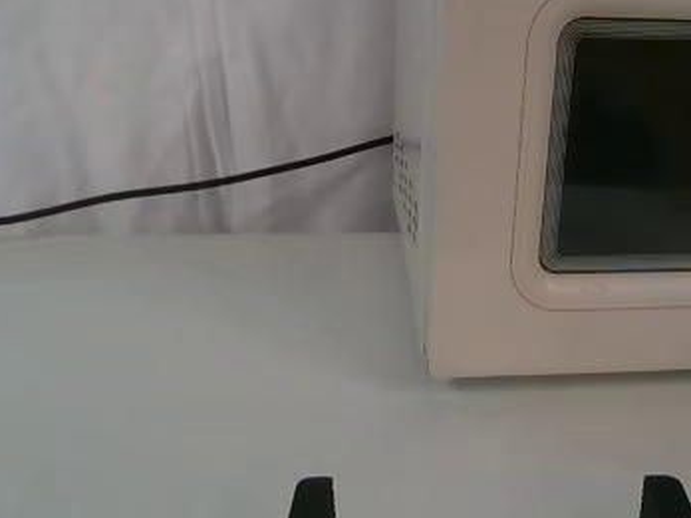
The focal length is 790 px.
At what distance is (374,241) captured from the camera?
24.69 inches

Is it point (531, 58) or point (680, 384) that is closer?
point (531, 58)

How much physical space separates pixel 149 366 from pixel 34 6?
32.2 cm

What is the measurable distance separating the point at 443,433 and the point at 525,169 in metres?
0.142

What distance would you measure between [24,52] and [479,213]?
428mm

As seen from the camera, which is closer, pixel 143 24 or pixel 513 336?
pixel 513 336

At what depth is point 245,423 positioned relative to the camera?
0.422m

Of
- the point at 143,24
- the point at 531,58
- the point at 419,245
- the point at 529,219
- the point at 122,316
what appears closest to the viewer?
the point at 531,58

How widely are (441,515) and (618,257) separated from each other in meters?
0.161

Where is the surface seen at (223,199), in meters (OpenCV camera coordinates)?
(-0.102, -0.051, 0.682)

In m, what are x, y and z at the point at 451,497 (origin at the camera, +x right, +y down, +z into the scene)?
(0.050, 0.110, 0.364)

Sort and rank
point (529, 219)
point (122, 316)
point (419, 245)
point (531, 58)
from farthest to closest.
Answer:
point (122, 316) → point (419, 245) → point (529, 219) → point (531, 58)

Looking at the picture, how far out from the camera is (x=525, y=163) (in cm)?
37.6

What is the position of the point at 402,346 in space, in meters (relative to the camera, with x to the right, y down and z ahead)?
(0.035, 0.053, 0.485)

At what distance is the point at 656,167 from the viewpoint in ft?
1.252

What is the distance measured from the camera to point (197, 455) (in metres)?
0.401

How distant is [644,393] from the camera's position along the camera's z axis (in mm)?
427

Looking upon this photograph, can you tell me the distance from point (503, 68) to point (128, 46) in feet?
1.253

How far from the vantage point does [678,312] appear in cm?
41.1

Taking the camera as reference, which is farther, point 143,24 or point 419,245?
point 143,24

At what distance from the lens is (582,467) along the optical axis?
376mm

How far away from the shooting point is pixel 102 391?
0.453m

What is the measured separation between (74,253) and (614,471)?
42.7cm
